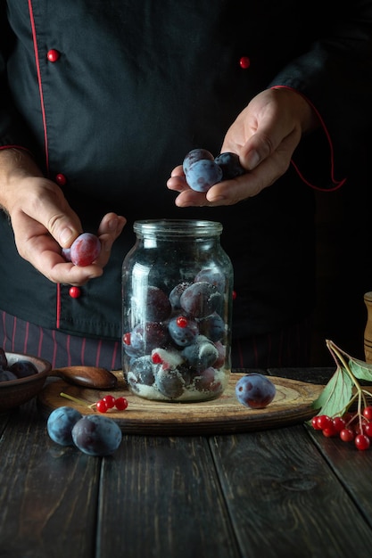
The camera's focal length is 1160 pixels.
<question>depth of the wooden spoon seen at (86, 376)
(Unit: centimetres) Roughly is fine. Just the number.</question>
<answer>112</answer>
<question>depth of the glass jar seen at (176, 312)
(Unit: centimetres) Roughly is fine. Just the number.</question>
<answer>108</answer>
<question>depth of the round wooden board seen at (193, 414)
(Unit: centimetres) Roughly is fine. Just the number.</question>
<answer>102</answer>
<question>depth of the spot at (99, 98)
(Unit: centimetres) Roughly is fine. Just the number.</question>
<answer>128</answer>
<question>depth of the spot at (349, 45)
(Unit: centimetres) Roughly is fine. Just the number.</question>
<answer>133</answer>
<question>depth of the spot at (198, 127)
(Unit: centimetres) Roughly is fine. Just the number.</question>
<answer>128</answer>
